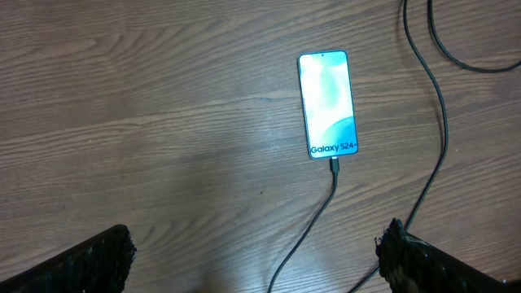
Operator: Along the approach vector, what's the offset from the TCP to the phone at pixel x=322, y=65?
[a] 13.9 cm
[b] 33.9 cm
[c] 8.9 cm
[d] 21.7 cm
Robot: [b]
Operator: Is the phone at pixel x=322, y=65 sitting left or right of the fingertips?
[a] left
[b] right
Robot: [b]
